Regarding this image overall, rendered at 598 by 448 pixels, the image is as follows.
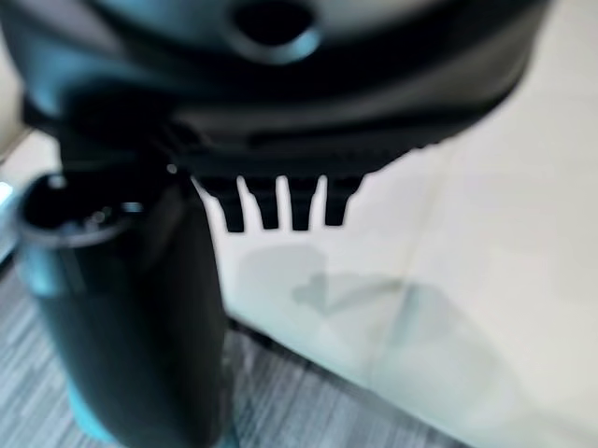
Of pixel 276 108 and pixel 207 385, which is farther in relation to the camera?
pixel 207 385

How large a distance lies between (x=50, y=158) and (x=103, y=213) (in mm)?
653

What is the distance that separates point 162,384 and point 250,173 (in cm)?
6.2

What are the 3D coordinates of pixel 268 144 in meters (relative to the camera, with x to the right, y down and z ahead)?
(-0.007, -0.021, 0.067)

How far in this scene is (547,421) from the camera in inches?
5.88

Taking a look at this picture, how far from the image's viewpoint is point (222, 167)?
7.2 centimetres

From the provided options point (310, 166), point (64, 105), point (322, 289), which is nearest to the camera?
point (64, 105)

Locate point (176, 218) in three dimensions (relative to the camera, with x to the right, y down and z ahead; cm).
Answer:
(-3.1, -0.4, 7.1)

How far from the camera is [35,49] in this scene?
0.155 feet

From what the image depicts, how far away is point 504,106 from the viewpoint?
235 mm

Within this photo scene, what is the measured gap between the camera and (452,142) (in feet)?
0.778

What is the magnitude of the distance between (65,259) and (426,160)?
9.76 inches

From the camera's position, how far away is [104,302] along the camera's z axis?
0.211ft

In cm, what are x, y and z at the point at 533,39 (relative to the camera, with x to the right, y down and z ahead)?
(5.0, -4.1, 5.9)

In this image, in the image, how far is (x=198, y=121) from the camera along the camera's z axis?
5.8 cm

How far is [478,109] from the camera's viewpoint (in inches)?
2.63

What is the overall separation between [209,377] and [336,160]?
0.079 metres

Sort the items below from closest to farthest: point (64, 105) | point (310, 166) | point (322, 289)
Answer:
point (64, 105)
point (310, 166)
point (322, 289)

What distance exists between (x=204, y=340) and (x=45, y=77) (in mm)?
73

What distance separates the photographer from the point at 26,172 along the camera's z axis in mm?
536

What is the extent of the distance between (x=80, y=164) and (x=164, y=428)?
0.078 metres

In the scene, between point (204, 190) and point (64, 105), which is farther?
point (204, 190)

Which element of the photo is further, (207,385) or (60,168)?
(207,385)
